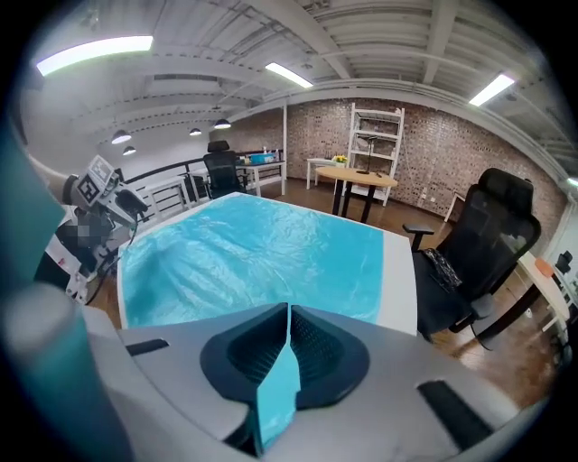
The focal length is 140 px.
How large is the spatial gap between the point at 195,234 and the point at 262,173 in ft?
13.098

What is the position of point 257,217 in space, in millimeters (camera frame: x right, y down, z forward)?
(-107, -53, 445)

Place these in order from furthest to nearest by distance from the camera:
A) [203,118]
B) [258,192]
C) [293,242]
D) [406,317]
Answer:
1. [203,118]
2. [258,192]
3. [293,242]
4. [406,317]

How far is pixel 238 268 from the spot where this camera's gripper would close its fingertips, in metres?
0.183

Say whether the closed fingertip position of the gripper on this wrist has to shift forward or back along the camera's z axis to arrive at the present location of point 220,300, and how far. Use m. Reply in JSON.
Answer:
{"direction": "forward", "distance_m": 0.094}

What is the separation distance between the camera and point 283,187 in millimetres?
2937

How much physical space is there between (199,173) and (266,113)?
11.689ft

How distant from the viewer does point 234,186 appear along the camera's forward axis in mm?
2031

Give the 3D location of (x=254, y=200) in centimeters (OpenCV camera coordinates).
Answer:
(-15.6, -14.6, 57.7)

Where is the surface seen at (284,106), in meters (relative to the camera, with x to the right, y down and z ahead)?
(-0.149, -3.769, 3.163)

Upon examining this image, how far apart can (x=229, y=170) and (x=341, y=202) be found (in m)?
2.186

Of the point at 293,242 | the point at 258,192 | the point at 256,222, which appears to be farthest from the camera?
the point at 258,192

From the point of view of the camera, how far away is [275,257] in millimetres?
289

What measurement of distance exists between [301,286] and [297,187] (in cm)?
358.6

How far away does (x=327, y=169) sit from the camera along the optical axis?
5.181 ft

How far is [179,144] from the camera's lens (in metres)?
3.880

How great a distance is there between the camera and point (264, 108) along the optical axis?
353.9 centimetres

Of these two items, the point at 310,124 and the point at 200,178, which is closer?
the point at 200,178

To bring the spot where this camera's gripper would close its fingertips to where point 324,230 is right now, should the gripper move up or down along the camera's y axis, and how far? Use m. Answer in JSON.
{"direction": "up", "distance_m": 0.063}

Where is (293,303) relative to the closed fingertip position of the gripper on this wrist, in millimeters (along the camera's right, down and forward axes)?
(12, 56, 92)

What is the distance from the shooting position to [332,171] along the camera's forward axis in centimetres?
142.2

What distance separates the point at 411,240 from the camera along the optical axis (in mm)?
1601

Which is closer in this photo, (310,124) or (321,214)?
(321,214)

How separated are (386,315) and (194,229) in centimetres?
52.5

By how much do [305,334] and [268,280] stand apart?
16.2 cm

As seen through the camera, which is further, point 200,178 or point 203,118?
point 203,118

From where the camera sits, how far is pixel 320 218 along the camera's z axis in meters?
0.432
